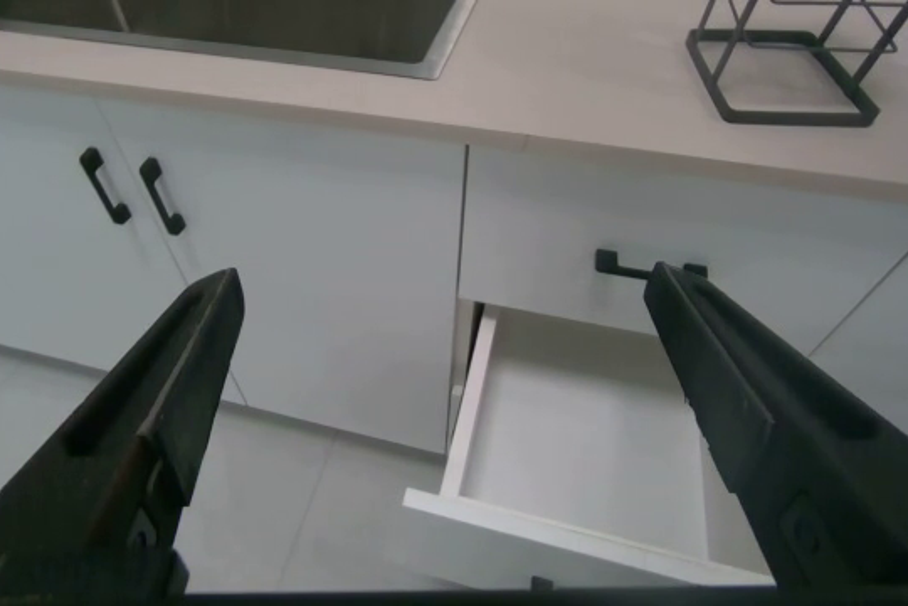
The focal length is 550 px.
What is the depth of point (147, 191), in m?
0.642
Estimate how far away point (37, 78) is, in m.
0.532
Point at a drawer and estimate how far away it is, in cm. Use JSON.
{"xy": [796, 249], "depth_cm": 48.1}
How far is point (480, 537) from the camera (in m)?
0.513
